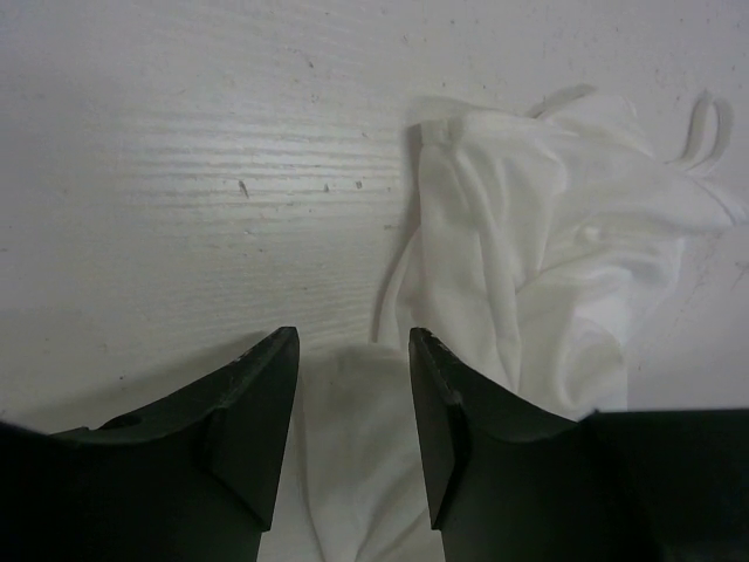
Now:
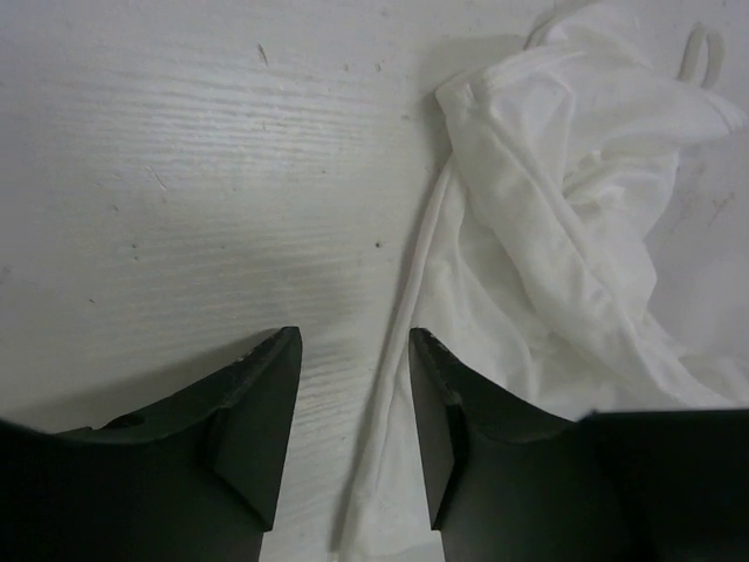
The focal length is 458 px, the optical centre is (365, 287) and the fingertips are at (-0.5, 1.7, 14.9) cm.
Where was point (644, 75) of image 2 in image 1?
[640, 159]
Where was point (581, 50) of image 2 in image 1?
[572, 132]
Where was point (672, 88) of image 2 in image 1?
[670, 174]
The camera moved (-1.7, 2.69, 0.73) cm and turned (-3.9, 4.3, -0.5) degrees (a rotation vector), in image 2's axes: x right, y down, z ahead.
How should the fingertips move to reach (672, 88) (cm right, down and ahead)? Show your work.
In image 1: (670, 174)
Lens distortion: small
Without the rotation = (670, 174) rotated by (3.9, -4.3, 0.5) degrees = (629, 149)
Parallax in y = 149 - 88 = 61 px
Pixels from centre = 149 - 287 = -138 px
Depth = (focal length * move down - pixels from centre * move ahead) / parallax = (458 * 2.69 - (-138) * 0.73) / 61 = (1232.02 - (-100.74)) / 61 = 1332.76 / 61 = 21.8 cm
Right of the camera: about 14.8 cm
Down from the camera: about -9.6 cm
From the fingertips = (right, down, depth) - fingertips = (14.8, -9.6, 21.8) - (-0.5, 1.7, 14.9) = (15.3, -11.3, 6.9) cm
If I closed now, would that point be between the fingertips? no
